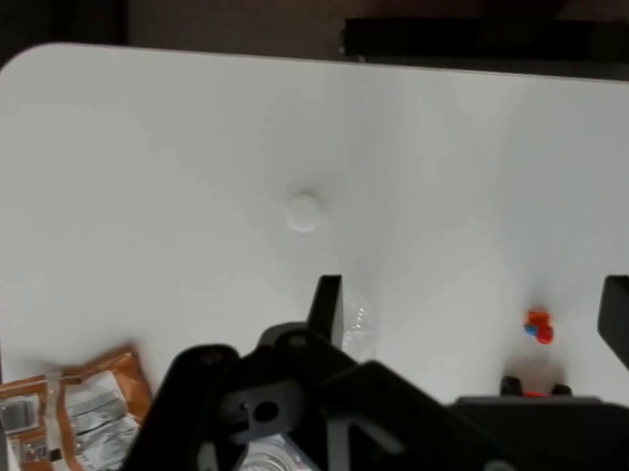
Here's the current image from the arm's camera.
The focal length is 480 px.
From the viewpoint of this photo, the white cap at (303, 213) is 39 centimeters away.
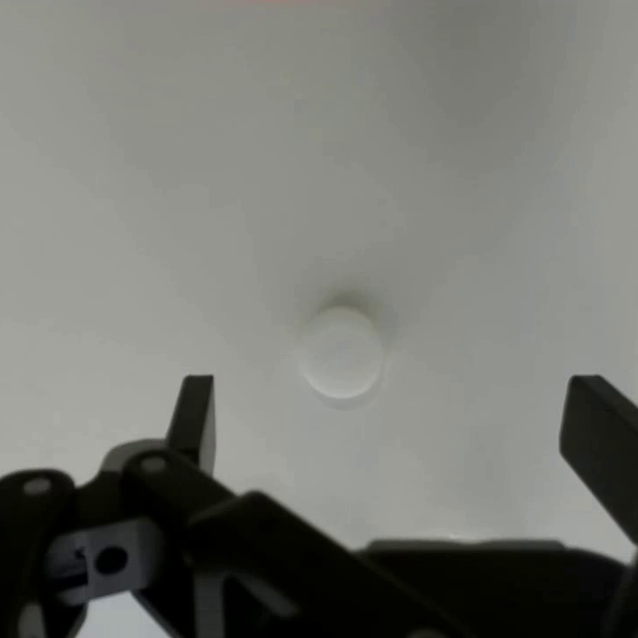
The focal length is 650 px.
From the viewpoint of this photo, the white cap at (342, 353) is 21 centimeters away.
